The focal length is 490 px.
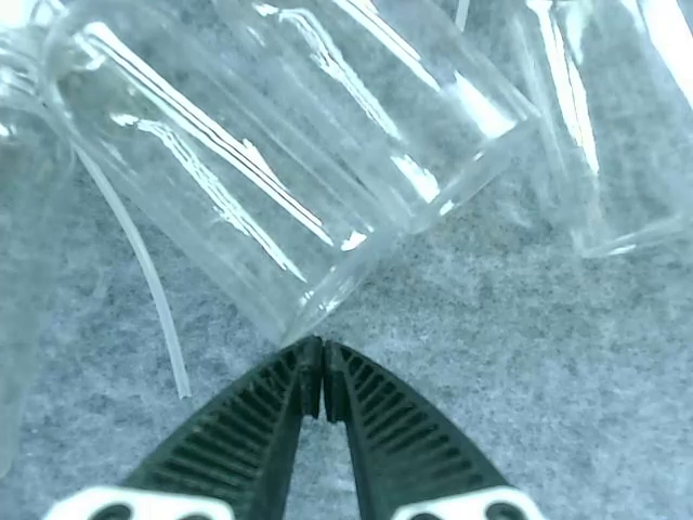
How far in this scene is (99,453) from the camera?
0.435 ft

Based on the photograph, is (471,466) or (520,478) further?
(520,478)

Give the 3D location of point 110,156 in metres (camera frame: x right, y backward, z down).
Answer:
(-0.073, -0.145, -0.031)

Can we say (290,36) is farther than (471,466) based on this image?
Yes

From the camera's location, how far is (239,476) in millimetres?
83

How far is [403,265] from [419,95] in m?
0.051

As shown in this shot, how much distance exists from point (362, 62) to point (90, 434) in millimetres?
131

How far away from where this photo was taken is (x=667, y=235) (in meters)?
0.138

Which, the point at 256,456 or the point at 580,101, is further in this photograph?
the point at 580,101

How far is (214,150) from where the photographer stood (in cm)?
13.9

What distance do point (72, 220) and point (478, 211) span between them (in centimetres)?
11.8

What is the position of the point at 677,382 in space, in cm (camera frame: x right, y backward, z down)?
(8.6, -13.2, 3.3)

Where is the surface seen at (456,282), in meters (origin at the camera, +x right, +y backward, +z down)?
(0.028, -0.138, 0.006)

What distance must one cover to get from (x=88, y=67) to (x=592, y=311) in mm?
161

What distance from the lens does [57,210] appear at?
0.143 metres

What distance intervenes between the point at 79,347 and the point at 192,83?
0.082 metres

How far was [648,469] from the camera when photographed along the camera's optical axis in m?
0.129

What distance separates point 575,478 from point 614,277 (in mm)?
55

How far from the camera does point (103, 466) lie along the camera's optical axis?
0.434ft

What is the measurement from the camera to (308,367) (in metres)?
0.114

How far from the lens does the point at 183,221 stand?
0.465 feet
